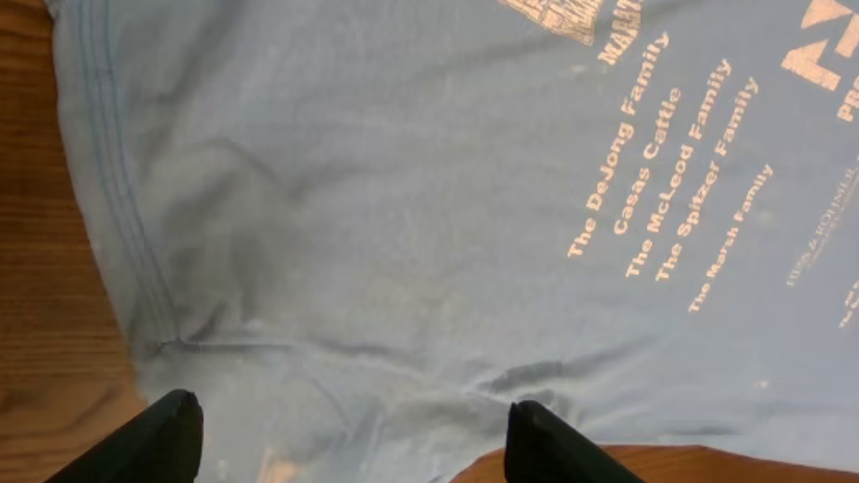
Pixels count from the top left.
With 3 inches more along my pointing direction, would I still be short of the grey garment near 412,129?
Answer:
yes
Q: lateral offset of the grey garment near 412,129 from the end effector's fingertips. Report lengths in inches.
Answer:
0.9 right
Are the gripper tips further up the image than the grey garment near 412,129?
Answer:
no
